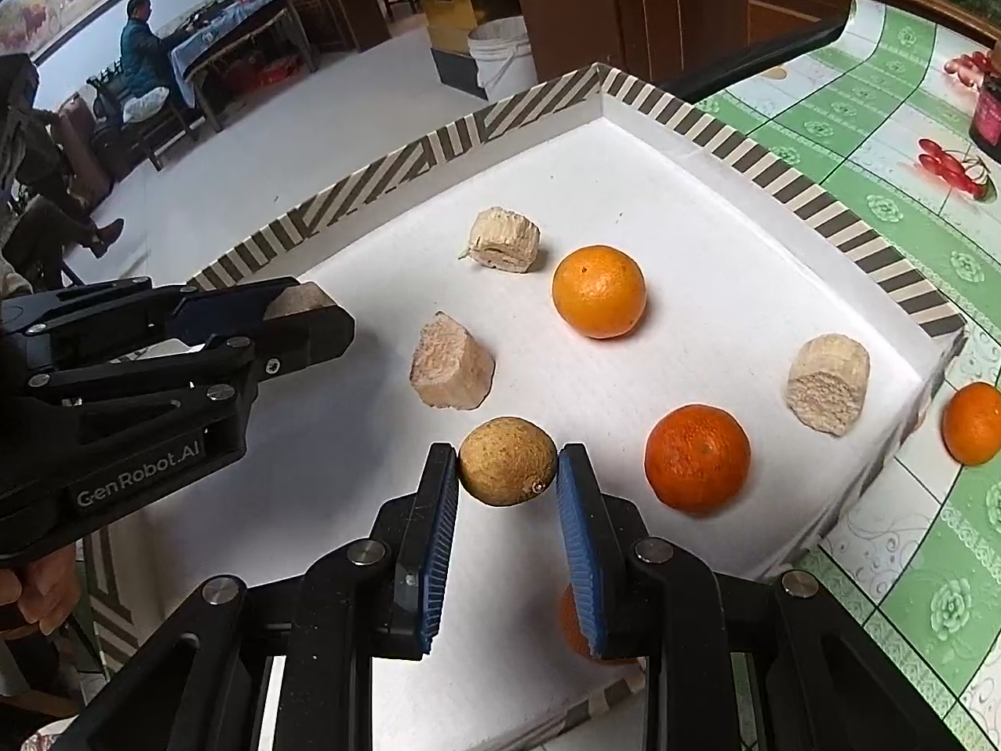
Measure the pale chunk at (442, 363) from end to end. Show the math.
Real size ≈ 3.1 cm
Edge pixels: (419, 342), (483, 400)
Apparent size = √((483 − 419)² + (400 − 342)²) = 86 px
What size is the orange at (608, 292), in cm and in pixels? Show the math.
Real size ≈ 3.3 cm
Edge pixels: (551, 292), (646, 292)
Apparent size = 646 − 551 = 95 px
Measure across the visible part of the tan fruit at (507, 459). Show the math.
Real size ≈ 2.2 cm
Edge pixels: (507, 417), (507, 505)
Apparent size = 505 − 417 = 88 px
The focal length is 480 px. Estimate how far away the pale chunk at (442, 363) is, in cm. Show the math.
Depth = focal length × real size ÷ apparent size = 480 × 3.1 ÷ 86 = 17.3 cm
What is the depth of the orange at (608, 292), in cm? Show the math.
Depth = focal length × real size ÷ apparent size = 480 × 3.3 ÷ 95 = 16.7 cm
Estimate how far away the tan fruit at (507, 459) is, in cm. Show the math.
Depth = focal length × real size ÷ apparent size = 480 × 2.2 ÷ 88 = 12.0 cm
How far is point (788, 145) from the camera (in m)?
0.241
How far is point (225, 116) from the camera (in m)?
2.996
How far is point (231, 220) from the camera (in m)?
1.925
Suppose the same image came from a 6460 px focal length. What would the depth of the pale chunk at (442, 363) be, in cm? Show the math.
Depth = focal length × real size ÷ apparent size = 6460 × 3.1 ÷ 86 = 232.9 cm
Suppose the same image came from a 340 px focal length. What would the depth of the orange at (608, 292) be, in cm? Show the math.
Depth = focal length × real size ÷ apparent size = 340 × 3.3 ÷ 95 = 11.8 cm
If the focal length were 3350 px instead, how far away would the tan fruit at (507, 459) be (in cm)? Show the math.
Depth = focal length × real size ÷ apparent size = 3350 × 2.2 ÷ 88 = 83.8 cm
